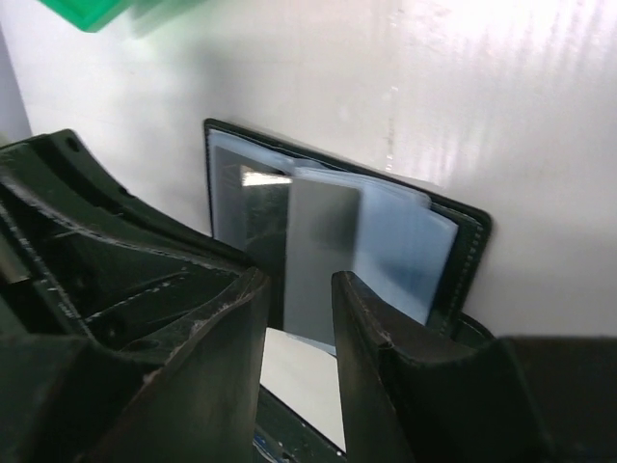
- more distant: the spot at (441, 325) or the spot at (145, 153): spot at (145, 153)
- the spot at (275, 388) z-depth (centimetres): 26.2
- the spot at (268, 389) vs the spot at (235, 109) farther: spot at (268, 389)
- the spot at (256, 85) distance to camera (centimetres): 18.5
- the spot at (471, 85) distance from viewpoint (centimetres): 11.8
